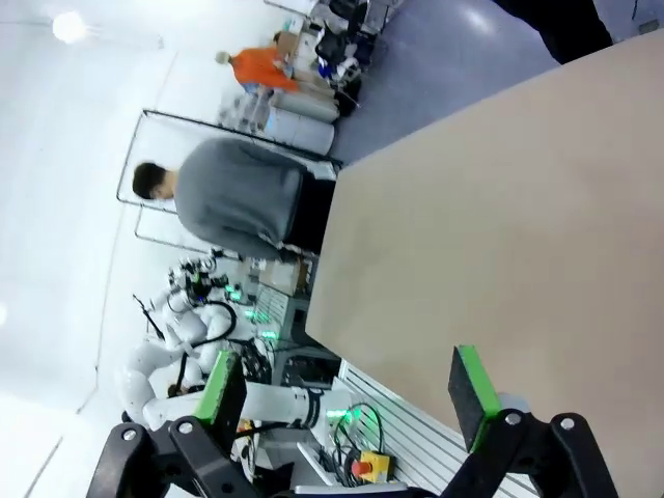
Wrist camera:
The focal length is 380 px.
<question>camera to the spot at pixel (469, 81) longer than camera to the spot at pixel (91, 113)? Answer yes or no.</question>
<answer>No.</answer>
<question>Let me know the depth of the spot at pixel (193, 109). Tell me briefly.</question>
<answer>Around 359 centimeters.</answer>
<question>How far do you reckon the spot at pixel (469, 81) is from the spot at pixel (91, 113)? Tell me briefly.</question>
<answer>Straight line: 356 centimeters.</answer>
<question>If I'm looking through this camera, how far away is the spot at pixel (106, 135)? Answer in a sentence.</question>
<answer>The depth is 326 centimeters.</answer>
